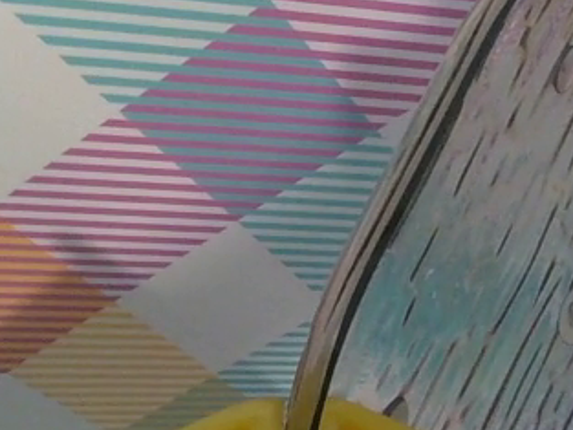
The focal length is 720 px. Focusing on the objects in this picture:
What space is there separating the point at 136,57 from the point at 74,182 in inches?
2.98

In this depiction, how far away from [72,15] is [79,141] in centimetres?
6.4

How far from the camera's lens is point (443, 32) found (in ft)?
1.054

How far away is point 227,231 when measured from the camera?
383 mm

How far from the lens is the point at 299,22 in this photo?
1.021 ft

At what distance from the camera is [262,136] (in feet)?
1.137

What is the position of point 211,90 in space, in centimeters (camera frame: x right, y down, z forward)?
(-3.4, -5.7, 32.8)

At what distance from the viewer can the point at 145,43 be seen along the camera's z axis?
30.9 centimetres

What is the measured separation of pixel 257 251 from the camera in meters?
0.394

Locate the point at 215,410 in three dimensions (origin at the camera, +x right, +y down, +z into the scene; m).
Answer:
(-0.046, 0.127, 0.477)

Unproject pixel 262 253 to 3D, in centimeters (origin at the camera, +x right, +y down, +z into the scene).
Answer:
(-1.3, 2.0, 39.5)

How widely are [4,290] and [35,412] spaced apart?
0.106m

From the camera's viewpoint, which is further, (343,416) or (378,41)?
(378,41)

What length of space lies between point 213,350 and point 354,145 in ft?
0.535

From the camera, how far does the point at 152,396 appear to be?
18.11 inches

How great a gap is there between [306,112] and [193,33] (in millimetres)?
66

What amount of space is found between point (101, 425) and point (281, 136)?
24.4 centimetres

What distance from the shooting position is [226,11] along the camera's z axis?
30.4cm

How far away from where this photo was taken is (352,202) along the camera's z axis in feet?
1.243
